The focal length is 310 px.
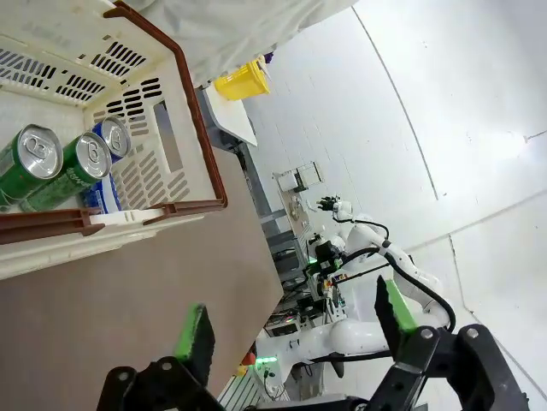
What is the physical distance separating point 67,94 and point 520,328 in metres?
4.774

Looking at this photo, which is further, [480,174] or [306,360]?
[480,174]

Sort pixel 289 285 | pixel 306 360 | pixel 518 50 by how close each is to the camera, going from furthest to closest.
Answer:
pixel 518 50 → pixel 289 285 → pixel 306 360

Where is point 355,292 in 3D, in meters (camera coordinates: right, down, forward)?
(0.846, 0.843, 3.055)

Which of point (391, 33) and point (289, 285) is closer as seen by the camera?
point (289, 285)

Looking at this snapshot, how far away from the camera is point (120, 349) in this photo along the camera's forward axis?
37.1 centimetres

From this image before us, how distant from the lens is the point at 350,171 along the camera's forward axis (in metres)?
4.591

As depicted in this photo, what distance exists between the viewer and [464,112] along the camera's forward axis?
158.15 inches

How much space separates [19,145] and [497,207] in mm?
5352

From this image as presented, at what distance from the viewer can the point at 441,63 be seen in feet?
13.177

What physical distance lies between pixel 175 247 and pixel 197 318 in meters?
0.516

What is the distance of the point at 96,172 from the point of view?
0.277 metres

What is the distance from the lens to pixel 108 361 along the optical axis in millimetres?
342

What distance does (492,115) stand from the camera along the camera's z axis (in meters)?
3.876

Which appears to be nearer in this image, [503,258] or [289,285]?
[289,285]

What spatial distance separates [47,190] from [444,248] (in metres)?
4.974

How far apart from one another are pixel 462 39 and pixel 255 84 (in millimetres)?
4601

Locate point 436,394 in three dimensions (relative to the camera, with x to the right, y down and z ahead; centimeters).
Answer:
(195.7, 221.1, 291.6)

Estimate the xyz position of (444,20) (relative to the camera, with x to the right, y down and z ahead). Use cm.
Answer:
(280.0, -311.7, 388.5)

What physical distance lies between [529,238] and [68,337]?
18.919ft

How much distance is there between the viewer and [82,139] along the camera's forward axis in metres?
0.266

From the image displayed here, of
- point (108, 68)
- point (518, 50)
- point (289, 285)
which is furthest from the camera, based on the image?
point (518, 50)

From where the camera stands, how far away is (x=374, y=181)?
451.0 cm
